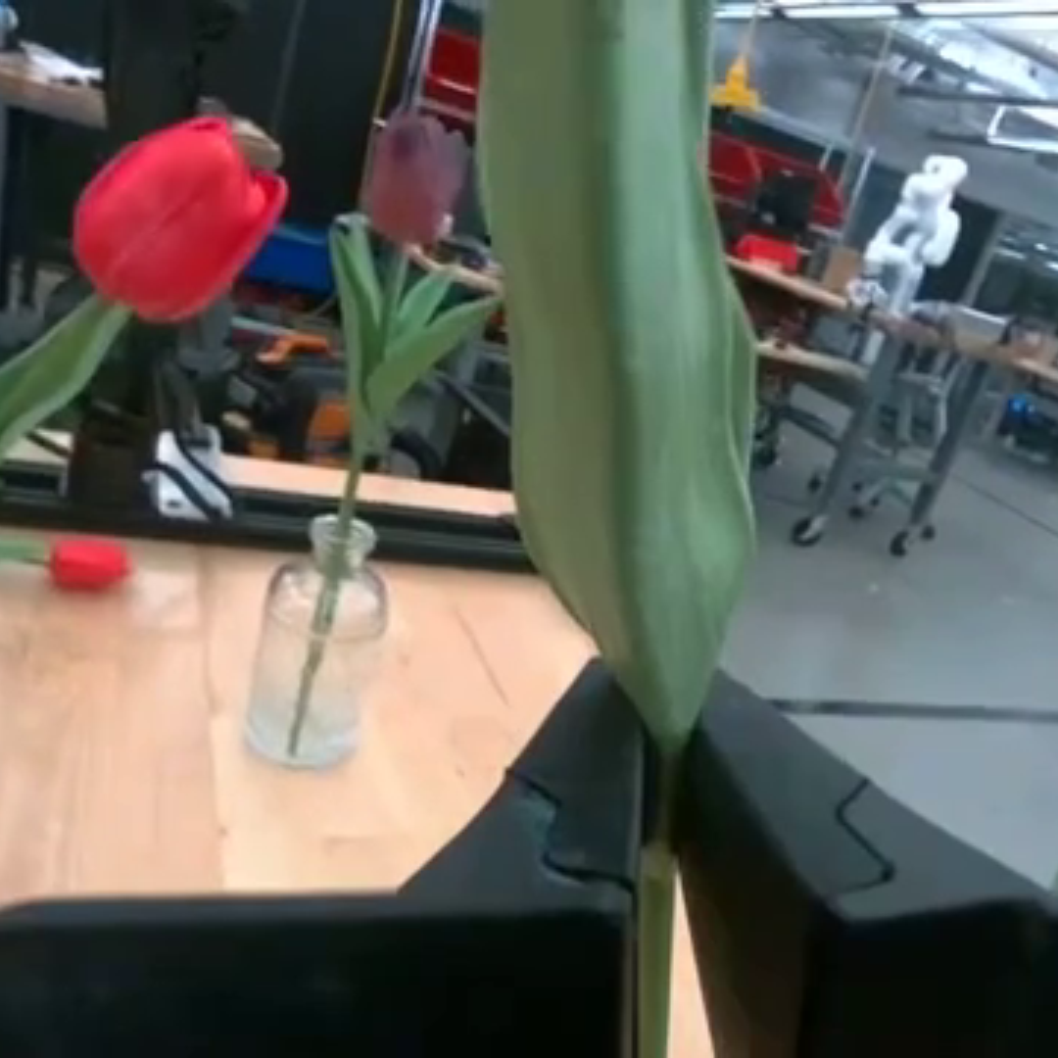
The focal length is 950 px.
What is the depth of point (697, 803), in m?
0.083
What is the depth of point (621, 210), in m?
0.075
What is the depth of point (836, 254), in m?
3.998
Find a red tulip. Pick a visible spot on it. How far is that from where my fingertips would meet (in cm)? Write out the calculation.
Where the fingertips would meet: at (658, 696), depth ≈ 10.9 cm
Red tulip: at (180, 207), depth ≈ 20.3 cm
Forward = object depth - fingertip depth = 20.3 - 10.9 = 9.4 cm
Right of the fingertips ≈ -9.4 cm
Down from the fingertips ≈ -8.9 cm
Total distance = sqrt(forward^2 + right^2 + down^2) = sqrt(9.4^2 + (-9.4)^2 + (-8.9)^2) = 16.0 cm
